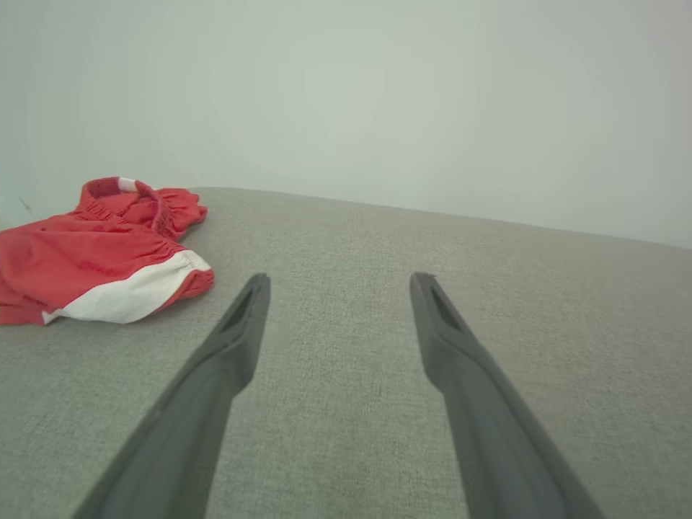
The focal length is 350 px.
<question>Point (256, 332) and point (54, 399): which is further from the camera?</question>
<answer>Point (54, 399).</answer>
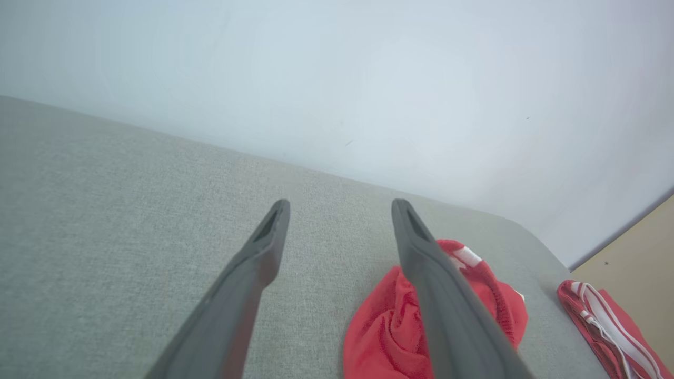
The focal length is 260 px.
<question>Point (68, 178) and point (588, 248): which is further from the camera?</question>
<answer>Point (588, 248).</answer>
